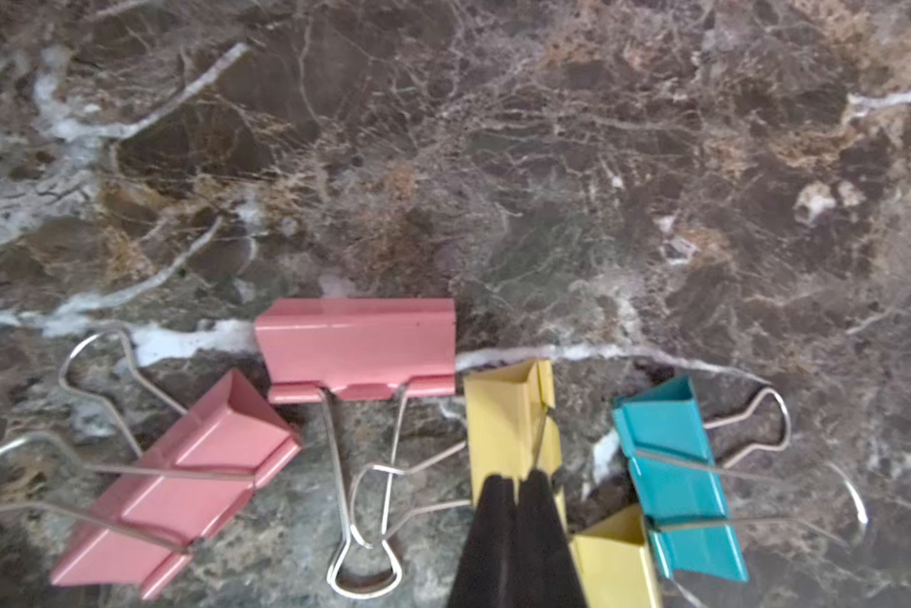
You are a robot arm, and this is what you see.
<question>To get to the yellow clip located at (610, 551) in this view, which way must the pink metal binder clip located at (357, 349) slide, left or right?</question>
<answer>Right</answer>
<question>In terms of the image's left and right, which way does the blue clip located at (656, 418) go to reach the pink metal binder clip located at (357, 349)?</question>
<answer>Left</answer>
<question>In terms of width, is the blue clip located at (656, 418) larger than 42 millimetres?</question>
<answer>No</answer>
<question>Image question: is the yellow clip located at (610, 551) up or down from the pink metal binder clip located at (357, 349)?</question>
<answer>Down</answer>
<question>is the blue clip located at (656, 418) down or up from the yellow clip located at (610, 551) in the photo? one word answer</question>
<answer>Up</answer>
<question>With the gripper fingers opening to 70 millimetres, is the pink metal binder clip located at (357, 349) too wide to fit between them?</question>
<answer>No</answer>
